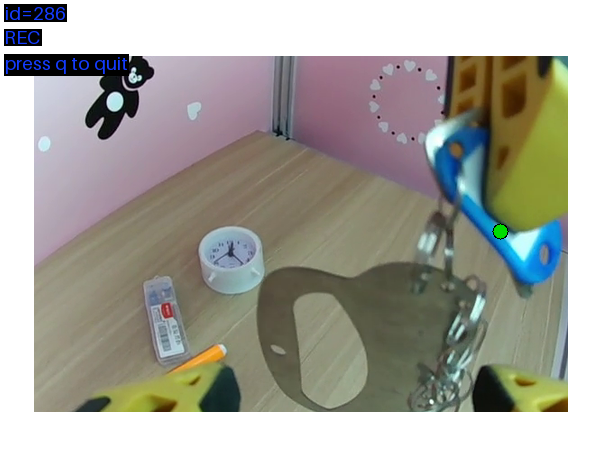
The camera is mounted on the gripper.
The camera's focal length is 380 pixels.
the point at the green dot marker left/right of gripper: right
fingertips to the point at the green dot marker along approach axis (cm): 1.4
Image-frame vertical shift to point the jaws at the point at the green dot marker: up
